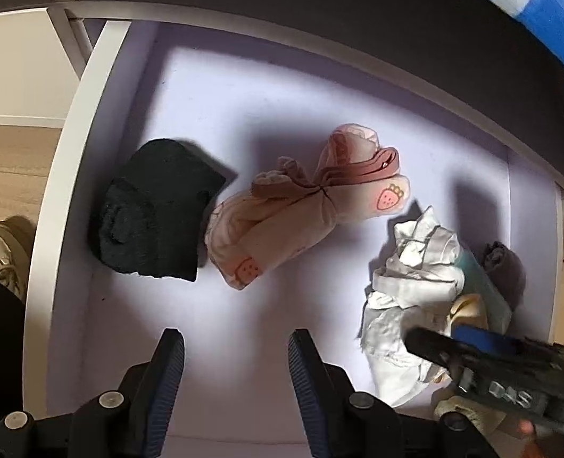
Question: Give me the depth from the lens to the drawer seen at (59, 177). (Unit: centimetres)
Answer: 14.9

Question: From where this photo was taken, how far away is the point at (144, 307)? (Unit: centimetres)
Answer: 22.0

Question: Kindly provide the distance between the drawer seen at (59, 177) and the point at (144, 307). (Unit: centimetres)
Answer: 11.4

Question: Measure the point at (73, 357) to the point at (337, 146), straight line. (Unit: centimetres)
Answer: 23.5

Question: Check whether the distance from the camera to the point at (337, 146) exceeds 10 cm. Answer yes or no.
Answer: yes

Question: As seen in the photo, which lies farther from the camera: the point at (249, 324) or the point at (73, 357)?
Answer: point at (249, 324)

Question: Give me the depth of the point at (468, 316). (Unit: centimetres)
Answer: 21.0

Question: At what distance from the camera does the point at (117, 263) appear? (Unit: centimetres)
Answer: 19.4

